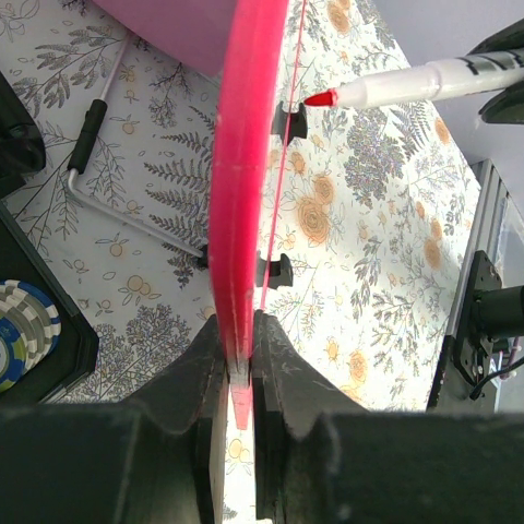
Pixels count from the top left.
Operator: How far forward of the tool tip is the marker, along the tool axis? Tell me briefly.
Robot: Still 0.037m.
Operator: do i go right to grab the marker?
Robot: Yes.
